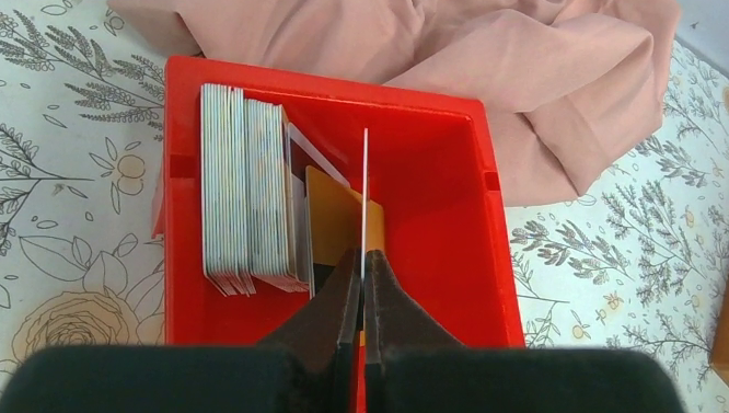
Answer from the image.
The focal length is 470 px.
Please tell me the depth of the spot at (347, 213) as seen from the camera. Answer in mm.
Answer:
187
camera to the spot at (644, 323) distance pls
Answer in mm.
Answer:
319
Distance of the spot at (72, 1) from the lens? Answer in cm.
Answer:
20.2
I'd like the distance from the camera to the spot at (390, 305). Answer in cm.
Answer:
9.9
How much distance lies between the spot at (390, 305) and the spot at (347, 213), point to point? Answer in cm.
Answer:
9.1
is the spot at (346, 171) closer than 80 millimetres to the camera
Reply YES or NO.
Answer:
NO.
